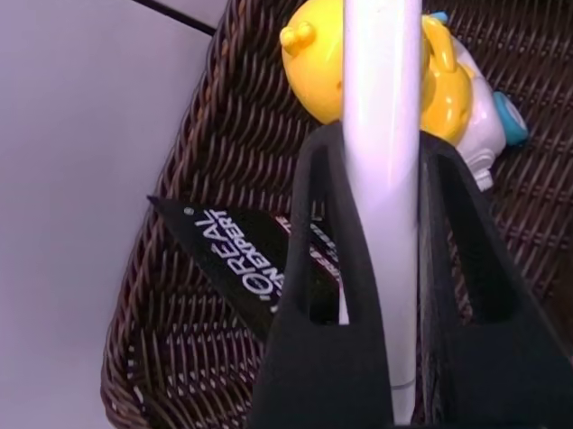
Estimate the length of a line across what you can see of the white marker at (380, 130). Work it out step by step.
True span ~ 1.9 cm
Edge pixels: (343, 130), (419, 130)
Span in the image = 419 - 343 = 76 px
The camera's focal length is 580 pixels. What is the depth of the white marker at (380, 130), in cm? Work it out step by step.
Distance from the camera = focal length * true span / span in the image = 580 * 1.9 / 76 = 14.5 cm
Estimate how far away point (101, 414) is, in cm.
31.2
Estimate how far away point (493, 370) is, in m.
0.095
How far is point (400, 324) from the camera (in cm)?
14.9
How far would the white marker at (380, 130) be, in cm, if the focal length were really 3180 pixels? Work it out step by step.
Distance from the camera = focal length * true span / span in the image = 3180 * 1.9 / 76 = 79.5 cm
